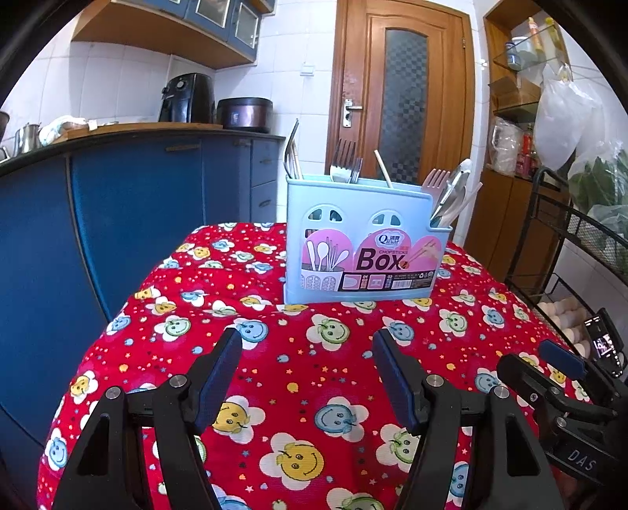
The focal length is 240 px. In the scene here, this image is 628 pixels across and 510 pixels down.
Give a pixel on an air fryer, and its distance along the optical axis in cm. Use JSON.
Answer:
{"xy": [188, 98], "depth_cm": 70.3}

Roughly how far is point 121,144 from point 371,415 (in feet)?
2.07

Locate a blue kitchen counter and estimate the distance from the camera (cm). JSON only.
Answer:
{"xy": [130, 188], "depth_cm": 43.2}

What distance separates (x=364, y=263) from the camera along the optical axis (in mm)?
245

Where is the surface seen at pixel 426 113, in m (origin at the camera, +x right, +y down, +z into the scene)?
(0.681, -0.897, 1.071)

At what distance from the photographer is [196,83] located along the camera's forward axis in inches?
27.19

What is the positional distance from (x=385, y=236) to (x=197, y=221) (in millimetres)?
701

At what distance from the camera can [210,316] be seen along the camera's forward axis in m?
0.23

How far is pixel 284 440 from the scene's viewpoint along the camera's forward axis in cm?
12.9

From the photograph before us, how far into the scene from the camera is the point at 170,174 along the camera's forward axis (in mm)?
560

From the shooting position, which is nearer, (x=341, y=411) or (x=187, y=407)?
(x=187, y=407)

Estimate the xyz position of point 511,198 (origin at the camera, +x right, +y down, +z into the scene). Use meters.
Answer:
(0.887, -0.308, 0.753)

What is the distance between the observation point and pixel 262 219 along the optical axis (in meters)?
1.33

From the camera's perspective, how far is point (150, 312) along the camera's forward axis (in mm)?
224

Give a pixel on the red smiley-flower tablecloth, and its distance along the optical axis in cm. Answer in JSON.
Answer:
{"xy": [298, 373], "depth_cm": 18.5}

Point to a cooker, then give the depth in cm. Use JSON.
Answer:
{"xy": [245, 114], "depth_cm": 101.3}

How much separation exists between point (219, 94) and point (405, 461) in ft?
6.02

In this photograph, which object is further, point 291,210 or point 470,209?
point 470,209

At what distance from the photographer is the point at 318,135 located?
50.41 inches

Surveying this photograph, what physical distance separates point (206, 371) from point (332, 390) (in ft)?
0.41

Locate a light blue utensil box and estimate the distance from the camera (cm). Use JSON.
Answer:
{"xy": [363, 243], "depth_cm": 23.3}

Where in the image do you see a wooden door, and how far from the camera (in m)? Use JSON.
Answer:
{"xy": [404, 98], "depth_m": 1.065}
